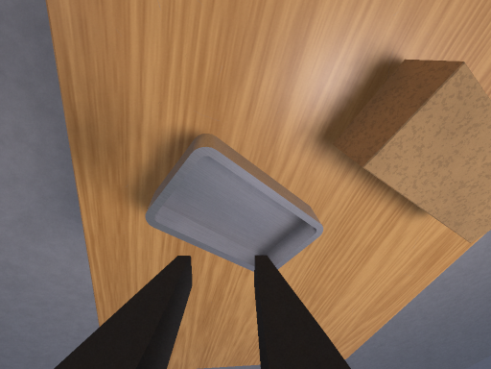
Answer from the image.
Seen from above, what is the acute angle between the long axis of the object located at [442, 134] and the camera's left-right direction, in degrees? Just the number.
33
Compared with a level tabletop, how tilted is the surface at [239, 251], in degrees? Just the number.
90
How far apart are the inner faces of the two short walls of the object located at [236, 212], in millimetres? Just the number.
145
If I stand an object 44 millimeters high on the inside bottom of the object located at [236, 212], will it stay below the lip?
Nope
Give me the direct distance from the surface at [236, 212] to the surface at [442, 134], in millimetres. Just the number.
183
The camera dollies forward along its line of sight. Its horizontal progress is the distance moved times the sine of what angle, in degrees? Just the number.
33
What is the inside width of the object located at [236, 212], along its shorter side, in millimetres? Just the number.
80
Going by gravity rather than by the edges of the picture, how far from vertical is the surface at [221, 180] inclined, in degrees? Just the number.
90
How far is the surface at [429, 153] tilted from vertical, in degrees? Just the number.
90
